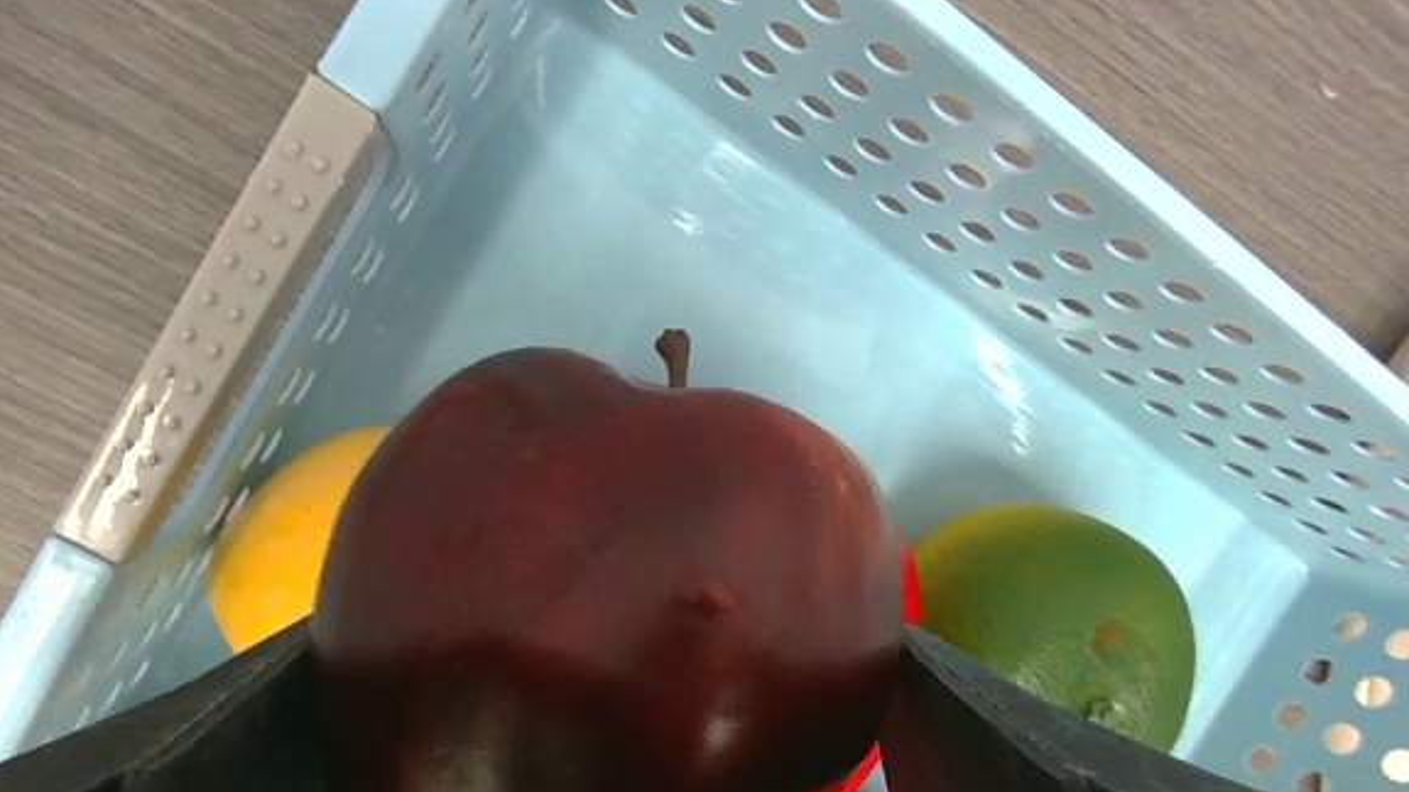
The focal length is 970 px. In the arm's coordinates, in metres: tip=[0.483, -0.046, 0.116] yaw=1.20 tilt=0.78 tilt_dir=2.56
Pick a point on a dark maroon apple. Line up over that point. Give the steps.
Dark maroon apple: pixel (606, 624)
Spot straight below the gripper: (610, 638)
Offset right in the image ≈ -0.010 m
Offset up in the image ≈ 0.013 m
Image right, in the arm's axes = (cos(yaw), sin(yaw)) = (cos(1.20), sin(1.20)) = (0.362, 0.932)
Image up, in the arm's axes = (-sin(yaw), cos(yaw)) = (-0.932, 0.362)
Move = offset right * image right + offset up * image up = -0.010 * (0.362, 0.932) + 0.013 * (-0.932, 0.362) = (-0.016, -0.005) m
Target = tip + move = (0.483, -0.046) + (-0.016, -0.005) = (0.467, -0.051) m
Distance to move = sqrt((-0.016)^2 + (-0.005)^2) = 0.017 m
Already lined up (within 0.02 m)? 0.017 < 0.02, so yes
